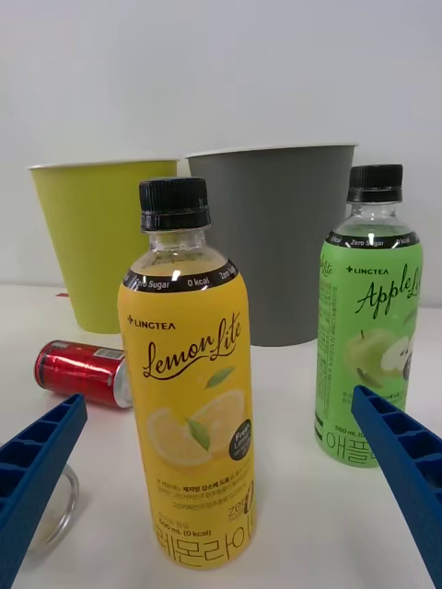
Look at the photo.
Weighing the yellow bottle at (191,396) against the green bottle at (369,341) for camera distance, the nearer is the yellow bottle.
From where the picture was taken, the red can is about 34 centimeters away.
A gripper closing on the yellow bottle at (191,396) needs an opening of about 6 centimeters.
